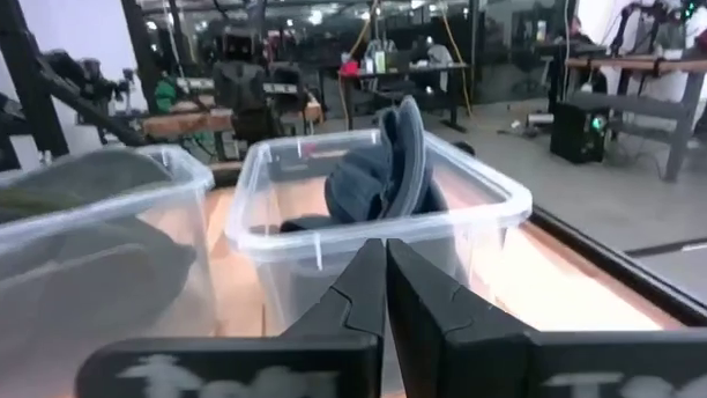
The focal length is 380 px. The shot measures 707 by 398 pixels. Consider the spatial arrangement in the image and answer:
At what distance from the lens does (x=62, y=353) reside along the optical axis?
0.289 metres

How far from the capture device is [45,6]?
1.965 meters

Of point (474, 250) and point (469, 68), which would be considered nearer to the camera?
point (474, 250)

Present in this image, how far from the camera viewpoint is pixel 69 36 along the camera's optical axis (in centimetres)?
202.1

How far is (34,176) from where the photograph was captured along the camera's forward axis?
14.35 inches

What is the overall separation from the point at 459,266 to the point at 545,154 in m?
4.009

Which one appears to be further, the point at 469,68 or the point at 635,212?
the point at 469,68

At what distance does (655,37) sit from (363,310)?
4.124m

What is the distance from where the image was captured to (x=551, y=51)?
4.336 m

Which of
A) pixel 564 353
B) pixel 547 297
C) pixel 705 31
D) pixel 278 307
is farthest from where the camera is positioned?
pixel 705 31

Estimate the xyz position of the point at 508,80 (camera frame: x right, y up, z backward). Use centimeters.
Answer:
(218.0, 166.1, -523.4)

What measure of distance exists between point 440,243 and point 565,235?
0.317m

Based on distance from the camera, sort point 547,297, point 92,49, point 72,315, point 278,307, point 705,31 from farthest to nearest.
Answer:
1. point 705,31
2. point 92,49
3. point 547,297
4. point 72,315
5. point 278,307

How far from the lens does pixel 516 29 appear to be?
501.9cm

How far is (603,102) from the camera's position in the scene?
3289 millimetres

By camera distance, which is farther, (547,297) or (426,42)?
(426,42)

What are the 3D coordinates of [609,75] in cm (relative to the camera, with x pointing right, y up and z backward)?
(235.0, 113.0, -340.3)

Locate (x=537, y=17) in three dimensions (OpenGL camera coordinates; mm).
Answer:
(2477, 2429, -4985)

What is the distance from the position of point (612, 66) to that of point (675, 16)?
0.616 m

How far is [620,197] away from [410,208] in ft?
10.105

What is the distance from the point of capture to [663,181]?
9.462 ft

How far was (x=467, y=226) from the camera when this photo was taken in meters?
0.219

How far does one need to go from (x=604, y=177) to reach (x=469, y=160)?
338.4 centimetres
